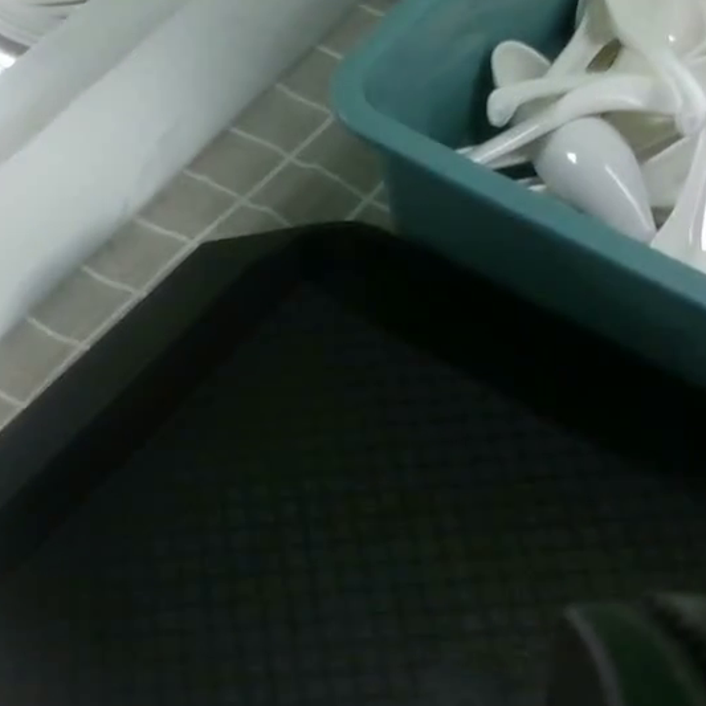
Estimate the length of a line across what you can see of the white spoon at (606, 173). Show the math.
True size ≈ 5.1 cm
Opposite edges: (547, 138), (647, 198)
Apparent size = √((647 - 547)² + (198 - 138)²) = 117 px
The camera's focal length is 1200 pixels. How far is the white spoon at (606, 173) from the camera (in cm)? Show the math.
Distance = focal length × true size / apparent size = 1200 × 5.1 / 117 = 52.3 cm
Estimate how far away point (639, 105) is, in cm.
54.3
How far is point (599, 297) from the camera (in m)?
0.486
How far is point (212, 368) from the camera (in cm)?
52.8
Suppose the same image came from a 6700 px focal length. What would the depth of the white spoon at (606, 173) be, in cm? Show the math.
Distance = focal length × true size / apparent size = 6700 × 5.1 / 117 = 292.1 cm
